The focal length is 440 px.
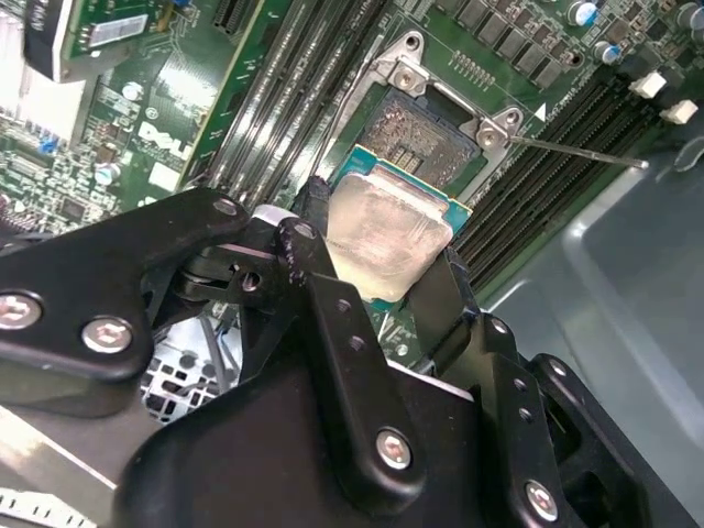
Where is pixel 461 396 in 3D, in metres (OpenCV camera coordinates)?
(0.023, 0.028, 0.091)

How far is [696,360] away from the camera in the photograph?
0.146 m

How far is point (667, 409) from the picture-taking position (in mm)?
145

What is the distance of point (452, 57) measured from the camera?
7.14 inches

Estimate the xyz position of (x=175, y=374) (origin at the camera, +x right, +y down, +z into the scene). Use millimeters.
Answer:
(-120, 77, 299)

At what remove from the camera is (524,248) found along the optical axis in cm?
23.0

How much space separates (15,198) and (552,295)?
27.9cm

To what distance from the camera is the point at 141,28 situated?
15.2 centimetres

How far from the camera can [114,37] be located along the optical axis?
0.453ft

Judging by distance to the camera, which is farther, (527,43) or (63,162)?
(63,162)

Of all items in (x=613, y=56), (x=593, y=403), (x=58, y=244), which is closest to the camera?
(x=58, y=244)

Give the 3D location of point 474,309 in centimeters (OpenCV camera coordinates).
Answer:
(3.6, 1.4, 12.6)

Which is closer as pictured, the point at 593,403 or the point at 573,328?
the point at 593,403

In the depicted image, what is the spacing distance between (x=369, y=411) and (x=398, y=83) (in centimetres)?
15.2

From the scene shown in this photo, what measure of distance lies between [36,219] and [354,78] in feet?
0.607

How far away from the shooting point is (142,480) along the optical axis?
5.1 cm

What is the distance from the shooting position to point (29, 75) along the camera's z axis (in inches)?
7.12

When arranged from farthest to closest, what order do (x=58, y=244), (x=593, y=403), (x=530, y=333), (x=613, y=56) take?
(x=530, y=333) → (x=613, y=56) → (x=593, y=403) → (x=58, y=244)

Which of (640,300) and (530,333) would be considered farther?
(530,333)

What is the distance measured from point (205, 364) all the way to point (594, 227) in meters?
0.263

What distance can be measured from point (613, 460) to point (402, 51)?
160 mm

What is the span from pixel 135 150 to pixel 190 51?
56mm

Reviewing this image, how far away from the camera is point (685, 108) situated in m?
0.174
